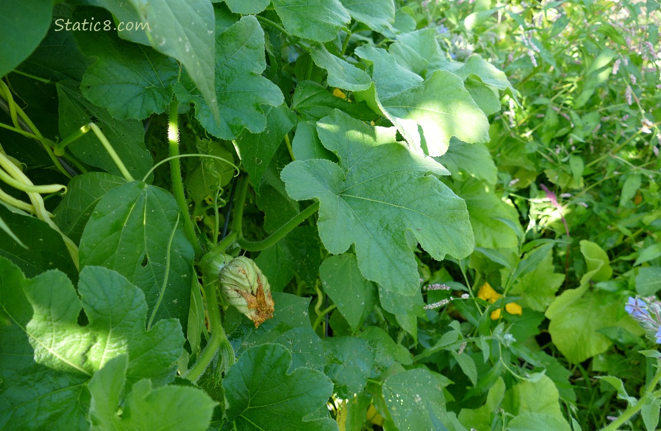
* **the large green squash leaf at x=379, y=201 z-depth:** 30 in.
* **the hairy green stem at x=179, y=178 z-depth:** 28 in.
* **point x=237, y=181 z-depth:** 34 in.
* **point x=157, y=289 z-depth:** 26 in.
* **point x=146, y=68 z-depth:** 26 in.
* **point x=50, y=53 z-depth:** 27 in.
